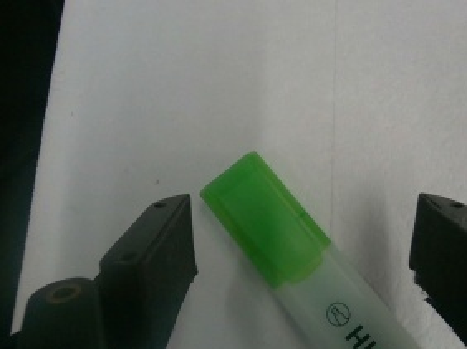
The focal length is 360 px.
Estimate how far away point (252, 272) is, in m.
0.12
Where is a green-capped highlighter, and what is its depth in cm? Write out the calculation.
Location: (345, 320)
Edge pixels: (296, 320), (355, 271)
Apparent size = sqrt((355 - 296)**2 + (320 - 271)**2) = 77 px
Actual size ~ 2.3 cm
Depth = focal length * actual size / apparent size = 360 * 2.3 / 77 = 10.8 cm
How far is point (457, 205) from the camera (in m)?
0.09
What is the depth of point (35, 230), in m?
0.13
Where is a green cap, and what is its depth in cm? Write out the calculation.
Location: (270, 225)
Edge pixels: (228, 171), (308, 274)
Apparent size = sqrt((308 - 228)**2 + (274 - 171)**2) = 130 px
Actual size ~ 4.1 cm
Depth = focal length * actual size / apparent size = 360 * 4.1 / 130 = 11.4 cm
